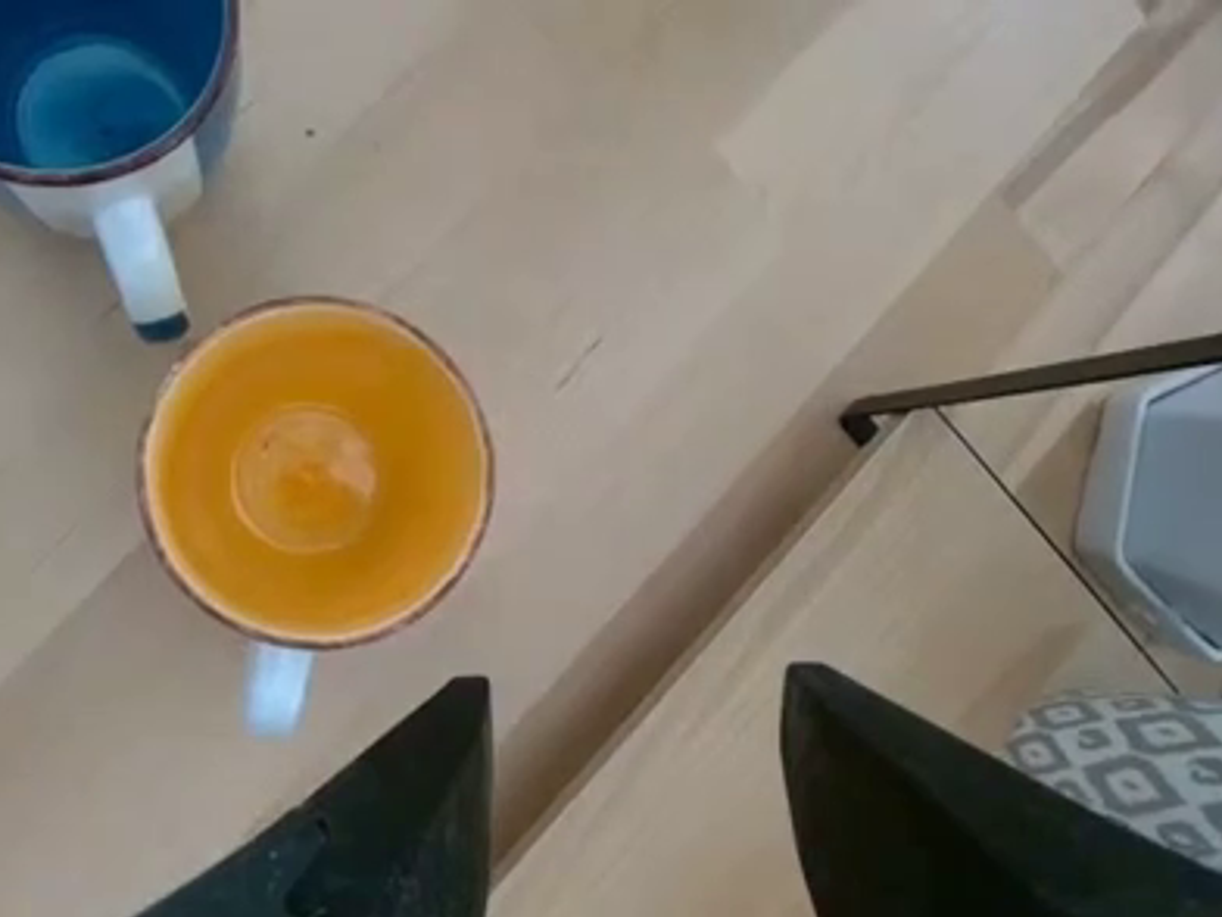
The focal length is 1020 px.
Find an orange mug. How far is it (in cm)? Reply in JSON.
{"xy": [319, 463], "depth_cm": 33.4}
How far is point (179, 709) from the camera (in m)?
0.340
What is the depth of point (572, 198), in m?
0.364
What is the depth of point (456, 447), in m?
0.272
